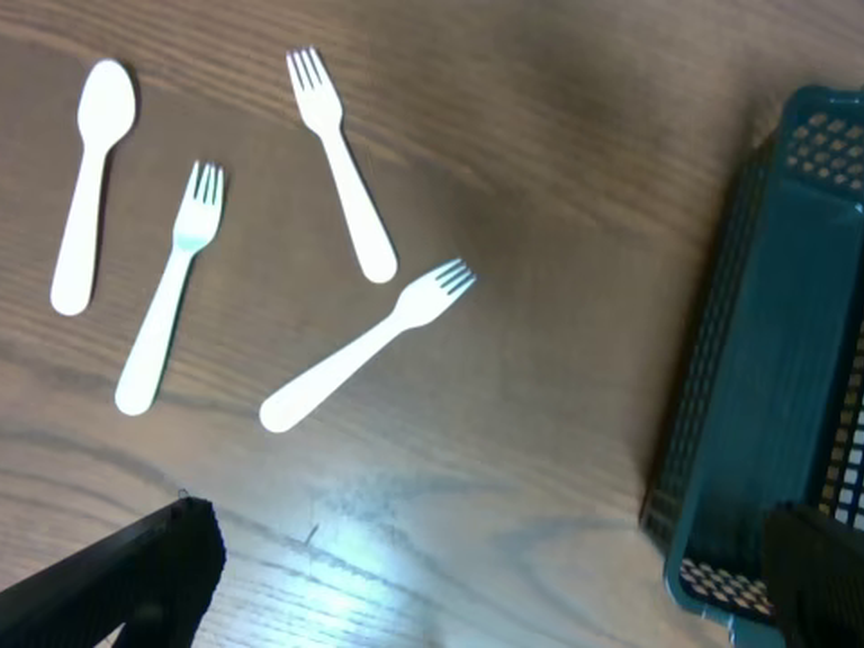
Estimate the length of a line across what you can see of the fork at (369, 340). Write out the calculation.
Real size ≈ 16.1 cm
Edges: (263, 421), (467, 267)
Size in the image = √((467 − 263)² + (421 − 267)²) = 256 px
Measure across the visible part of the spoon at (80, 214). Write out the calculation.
Real size ≈ 16.5 cm
Edges: (57, 311), (118, 63)
Size in the image = √((118 − 57)² + (311 − 63)²) = 255 px
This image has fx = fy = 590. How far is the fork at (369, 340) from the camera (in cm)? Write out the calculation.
Distance = focal length × real size / size in the image = 590 × 16.1 / 256 = 37.1 cm
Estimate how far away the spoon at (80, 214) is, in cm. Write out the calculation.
Distance = focal length × real size / size in the image = 590 × 16.5 / 255 = 38.2 cm
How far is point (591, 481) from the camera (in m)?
0.377
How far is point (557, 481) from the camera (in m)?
0.375
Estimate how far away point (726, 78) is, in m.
0.415
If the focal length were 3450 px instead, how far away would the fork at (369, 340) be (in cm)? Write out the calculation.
Distance = focal length × real size / size in the image = 3450 × 16.1 / 256 = 217.0 cm
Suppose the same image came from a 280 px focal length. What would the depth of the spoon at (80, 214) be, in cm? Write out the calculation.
Distance = focal length × real size / size in the image = 280 × 16.5 / 255 = 18.1 cm
